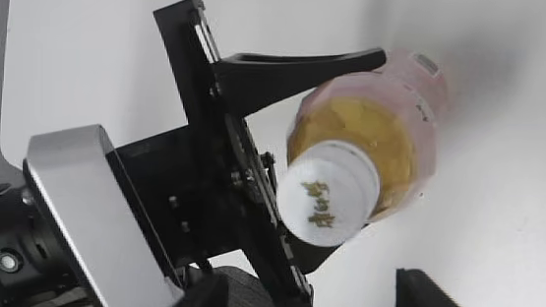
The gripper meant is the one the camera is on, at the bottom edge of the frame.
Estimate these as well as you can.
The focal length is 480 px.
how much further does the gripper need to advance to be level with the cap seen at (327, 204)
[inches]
About 2.1 inches.

